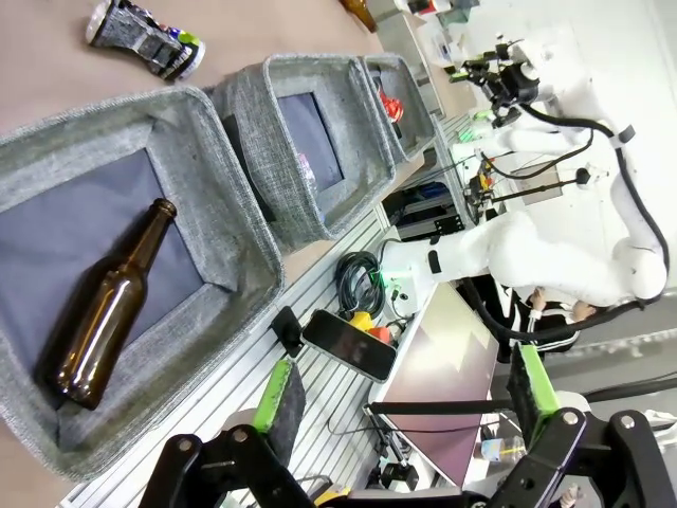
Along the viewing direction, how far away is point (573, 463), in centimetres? Close to 9.0 centimetres.
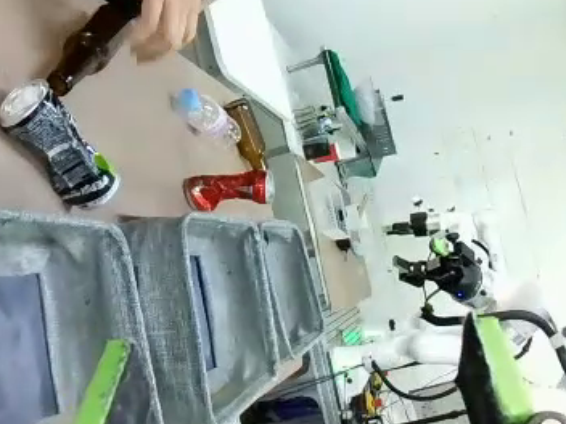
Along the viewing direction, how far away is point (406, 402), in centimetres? Close to 247.9 centimetres.
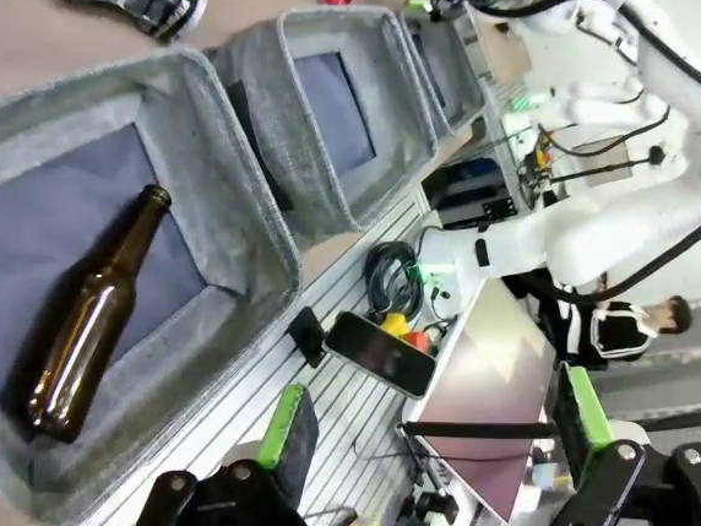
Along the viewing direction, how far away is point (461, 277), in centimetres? Close to 90.5 centimetres.
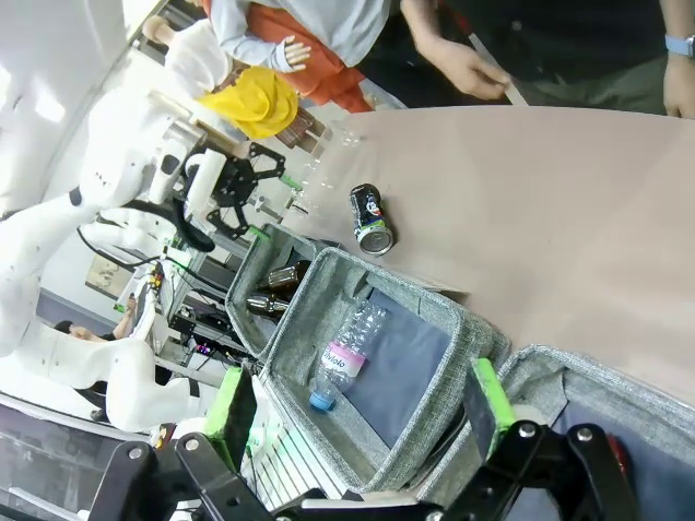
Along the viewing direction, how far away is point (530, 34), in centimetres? Close to 44.2 centimetres.
